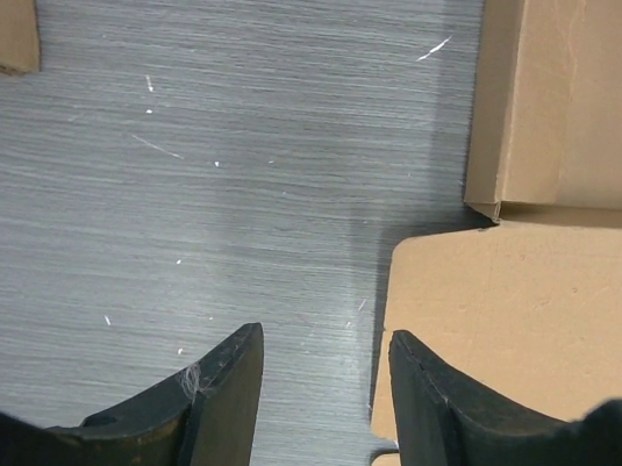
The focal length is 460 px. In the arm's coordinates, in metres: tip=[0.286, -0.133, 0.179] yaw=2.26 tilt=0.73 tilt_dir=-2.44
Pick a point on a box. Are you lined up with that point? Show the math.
Box: pixel (595, 179)
Spot straight below the gripper: (325, 266)
Gap right in the image ≈ 0.179 m
Gap up in the image ≈ 0.062 m
Image right, in the arm's axes = (cos(yaw), sin(yaw)) = (cos(2.26), sin(2.26)) = (-0.636, 0.772)
Image up, in the arm's axes = (-sin(yaw), cos(yaw)) = (-0.772, -0.636)
Move = gap right * image right + gap up * image up = 0.179 * (-0.636, 0.772) + 0.062 * (-0.772, -0.636) = (-0.162, 0.099) m
Goal = tip + move = (0.286, -0.133) + (-0.162, 0.099) = (0.124, -0.034) m
Distance to move = sqrt((-0.162)^2 + 0.099^2) = 0.190 m
Lined up (within 0.02 m)? 0.190 >= 0.02, so no
